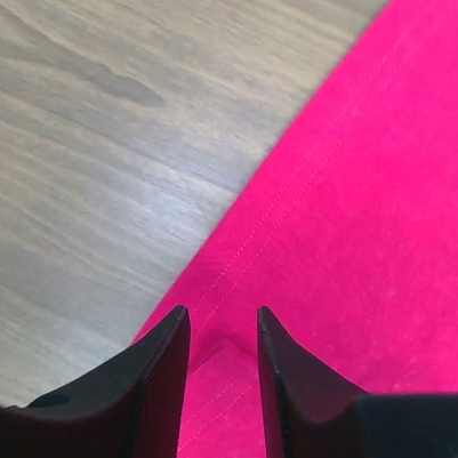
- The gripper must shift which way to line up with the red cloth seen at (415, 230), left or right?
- right
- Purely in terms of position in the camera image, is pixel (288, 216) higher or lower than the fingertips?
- higher
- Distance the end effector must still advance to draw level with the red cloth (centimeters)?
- 5.0 centimeters
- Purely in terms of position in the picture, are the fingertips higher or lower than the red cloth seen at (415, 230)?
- lower
